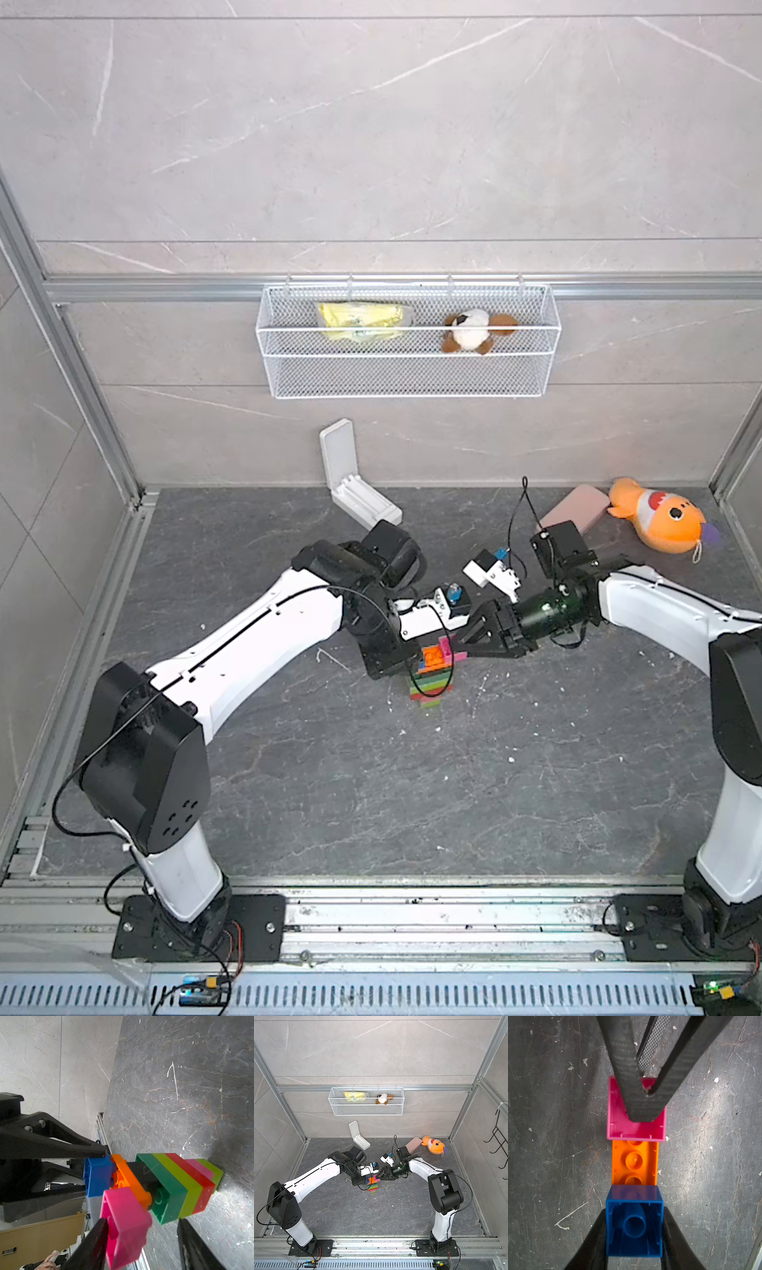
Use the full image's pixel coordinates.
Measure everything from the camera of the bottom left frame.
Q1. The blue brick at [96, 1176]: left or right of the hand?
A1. left

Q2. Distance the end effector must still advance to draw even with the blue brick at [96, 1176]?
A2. about 4 centimetres

